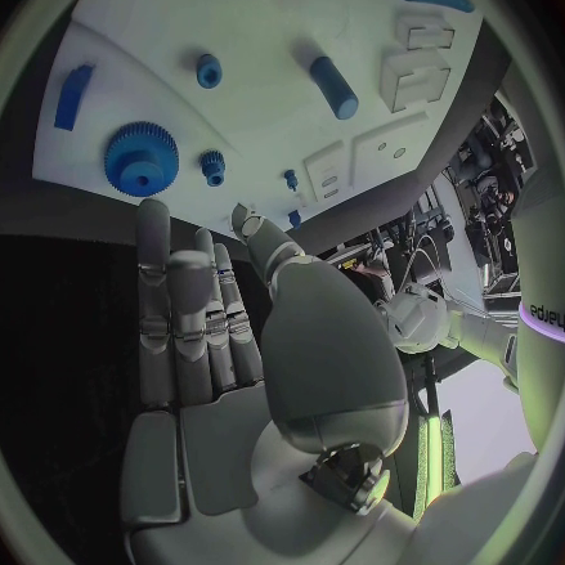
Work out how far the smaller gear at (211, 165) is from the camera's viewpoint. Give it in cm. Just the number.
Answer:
13.0
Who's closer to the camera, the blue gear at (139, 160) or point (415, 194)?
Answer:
blue gear at (139, 160)
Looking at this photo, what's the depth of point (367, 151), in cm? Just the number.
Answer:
18.7
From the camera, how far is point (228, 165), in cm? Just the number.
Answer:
15.3
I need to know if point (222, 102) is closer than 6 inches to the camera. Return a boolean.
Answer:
true
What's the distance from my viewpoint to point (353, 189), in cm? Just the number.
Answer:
28.5
